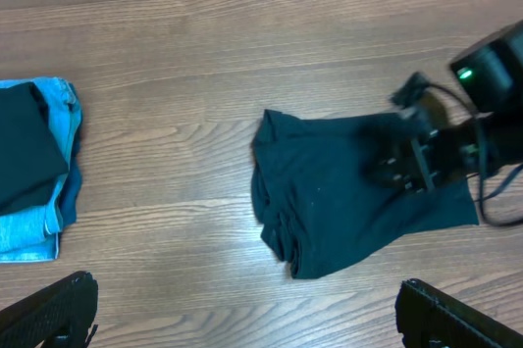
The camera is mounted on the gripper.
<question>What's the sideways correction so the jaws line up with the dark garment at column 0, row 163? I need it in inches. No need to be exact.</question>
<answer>12 inches left</answer>
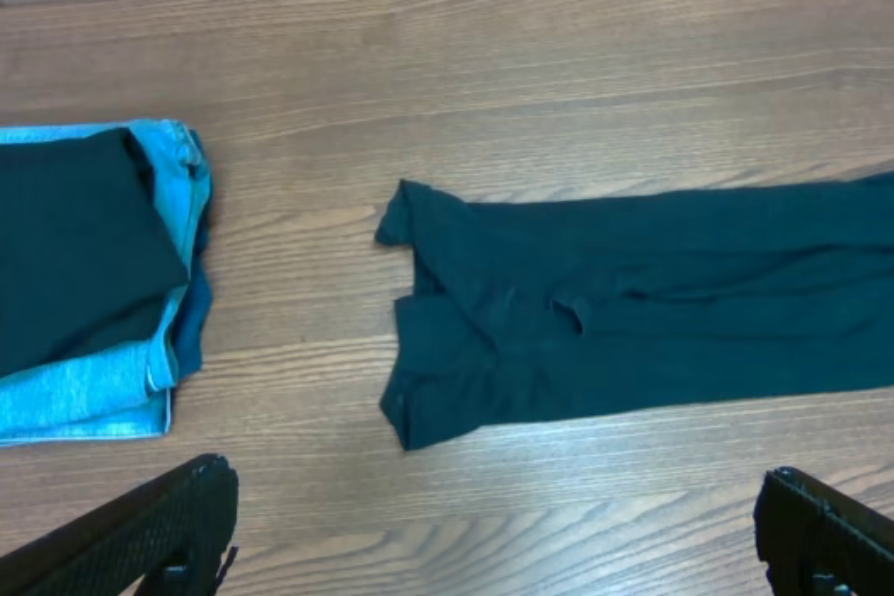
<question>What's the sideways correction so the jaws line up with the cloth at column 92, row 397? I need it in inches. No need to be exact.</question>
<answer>12 inches left</answer>
